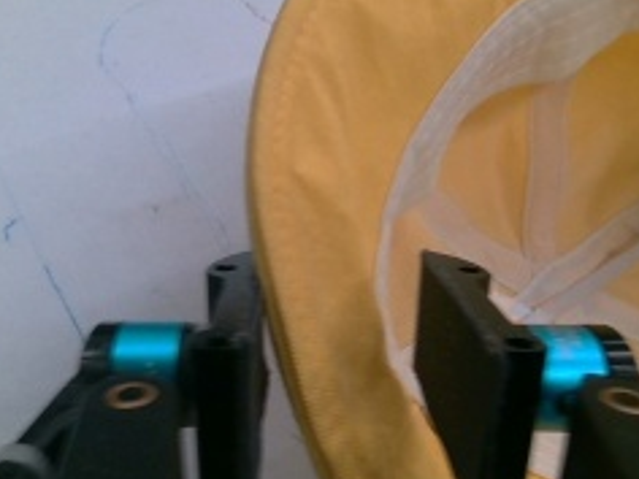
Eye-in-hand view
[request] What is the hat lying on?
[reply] A whitish surface with blue pen marks
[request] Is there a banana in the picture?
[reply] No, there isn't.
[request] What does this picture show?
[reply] A yellow fabric hat with a white inner band lies on a whitish surface with blue pen marks, with the black and teal gripper fingers in front.
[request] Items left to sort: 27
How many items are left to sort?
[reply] There are 27 items left to sort.
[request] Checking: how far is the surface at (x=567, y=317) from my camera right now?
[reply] 0.213m.
